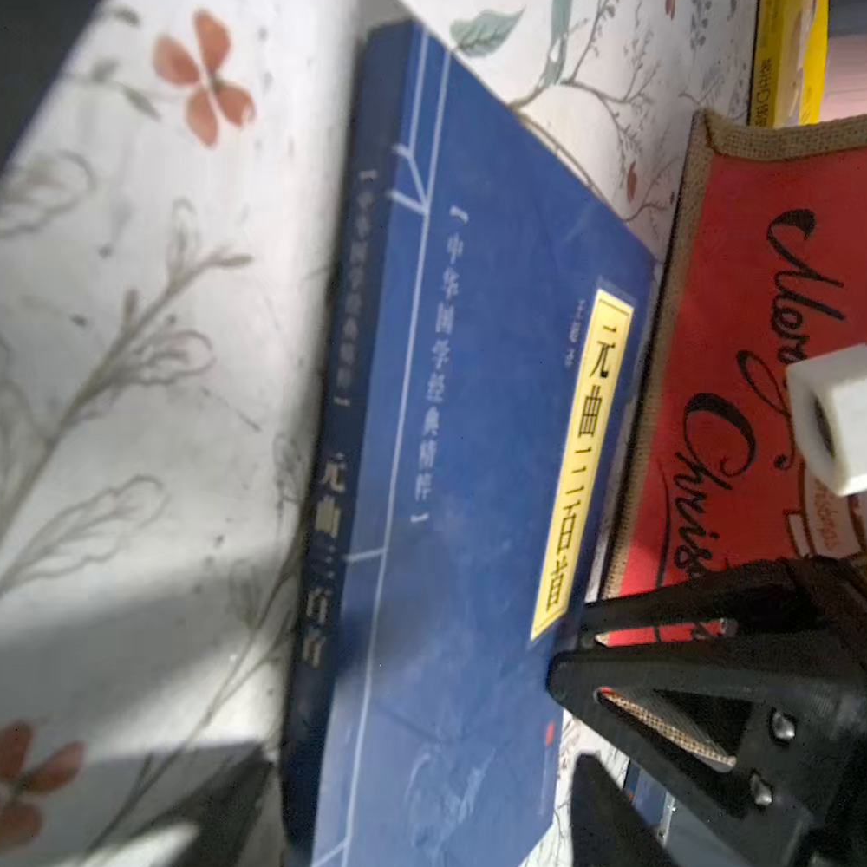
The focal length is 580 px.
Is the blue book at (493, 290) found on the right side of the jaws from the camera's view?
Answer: yes
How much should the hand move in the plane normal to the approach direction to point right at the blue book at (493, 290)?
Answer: It's 13 millimetres to the right and 65 millimetres up in the gripper's frame.
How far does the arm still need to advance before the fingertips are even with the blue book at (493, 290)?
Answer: 43 millimetres ahead.
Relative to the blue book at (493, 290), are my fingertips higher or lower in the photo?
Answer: The fingertips are lower in the photo.
